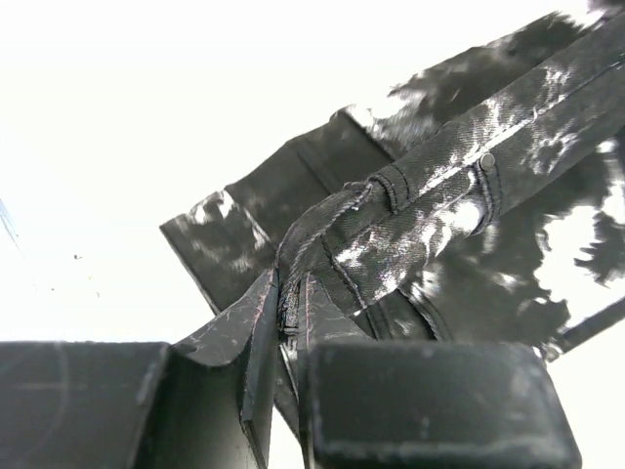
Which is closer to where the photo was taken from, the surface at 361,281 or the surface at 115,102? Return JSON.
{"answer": "surface at 361,281"}
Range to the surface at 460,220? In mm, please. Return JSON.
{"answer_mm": 166}
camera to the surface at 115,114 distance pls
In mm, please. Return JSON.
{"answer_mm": 269}
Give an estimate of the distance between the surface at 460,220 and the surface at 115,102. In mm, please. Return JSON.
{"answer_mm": 244}
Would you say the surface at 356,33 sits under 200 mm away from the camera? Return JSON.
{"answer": false}
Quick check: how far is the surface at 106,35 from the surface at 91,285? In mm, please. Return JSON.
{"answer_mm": 179}
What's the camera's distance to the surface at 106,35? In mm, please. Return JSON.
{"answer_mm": 274}
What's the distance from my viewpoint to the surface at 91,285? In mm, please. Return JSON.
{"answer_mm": 256}
